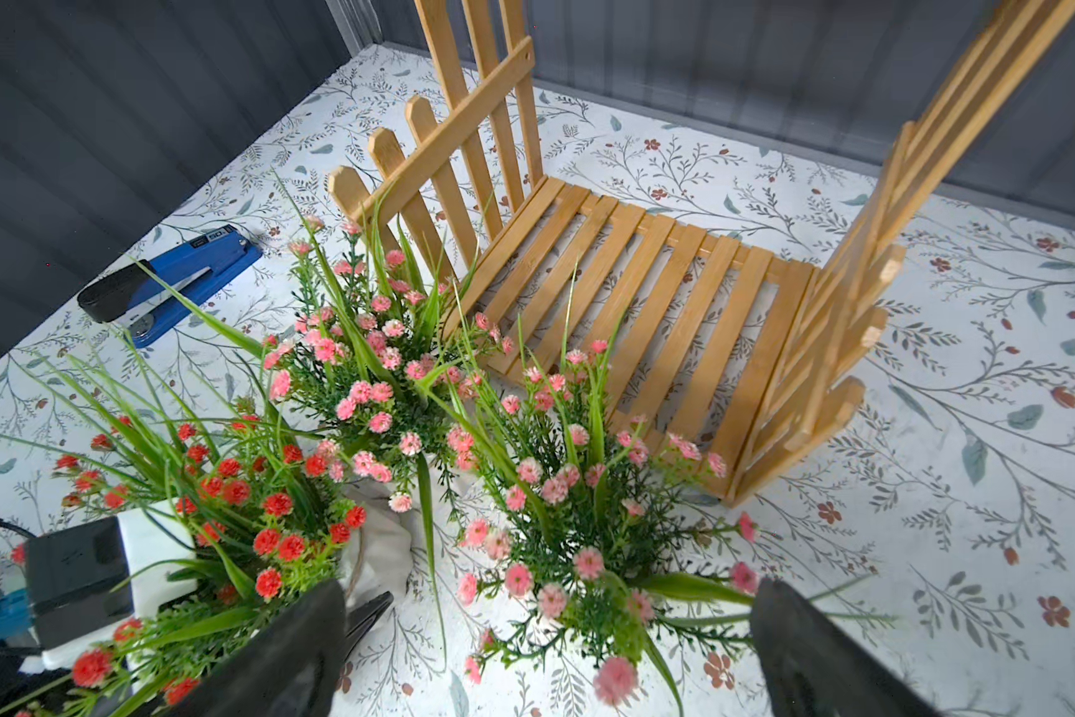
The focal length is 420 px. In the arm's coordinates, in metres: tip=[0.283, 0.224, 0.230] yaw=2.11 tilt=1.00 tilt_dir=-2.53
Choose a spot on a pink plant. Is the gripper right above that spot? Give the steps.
Pink plant: at (588, 559)
Spot straight below the gripper: (579, 619)
Gap right in the picture ≈ 0.005 m
Gap up in the picture ≈ 0.016 m
Picture right, in the arm's axes = (cos(yaw), sin(yaw)) = (cos(2.11), sin(2.11)) = (-0.513, 0.858)
Picture up, in the arm's axes = (-sin(yaw), cos(yaw)) = (-0.858, -0.513)
Move = gap right × picture right + gap up × picture up = 0.005 × (-0.513, 0.858) + 0.016 × (-0.858, -0.513) = (-0.016, -0.004) m
Target = tip + move = (0.283, 0.224) + (-0.016, -0.004) = (0.267, 0.220) m
Distance to move = √((-0.016)² + (-0.004)²) = 0.016 m
Lined up (within 0.02 m)? 0.016 < 0.02, so yes
